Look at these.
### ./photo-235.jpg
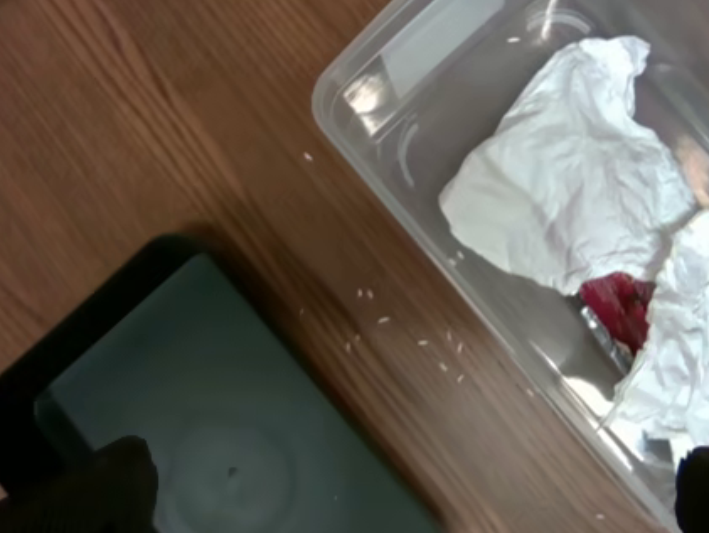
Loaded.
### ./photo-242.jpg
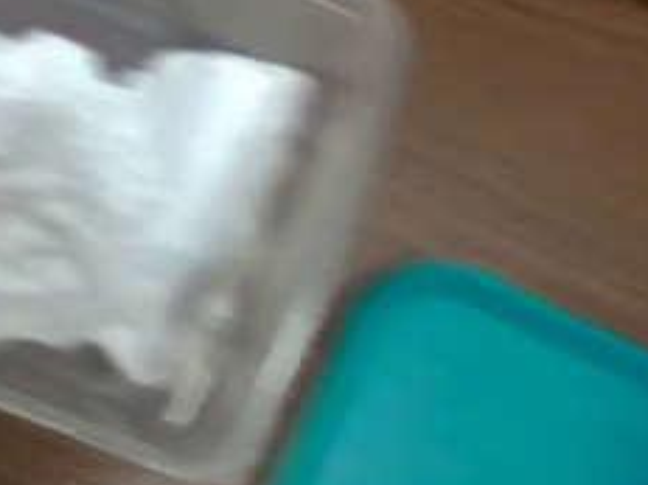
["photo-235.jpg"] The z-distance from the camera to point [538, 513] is 328 mm.
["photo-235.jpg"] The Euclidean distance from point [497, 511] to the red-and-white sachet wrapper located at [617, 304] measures 151 mm.
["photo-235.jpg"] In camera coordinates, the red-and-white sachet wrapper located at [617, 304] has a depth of 290 mm.
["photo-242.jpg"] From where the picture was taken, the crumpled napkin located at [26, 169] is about 351 mm away.
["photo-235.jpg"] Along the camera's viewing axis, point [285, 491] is 356 mm out.
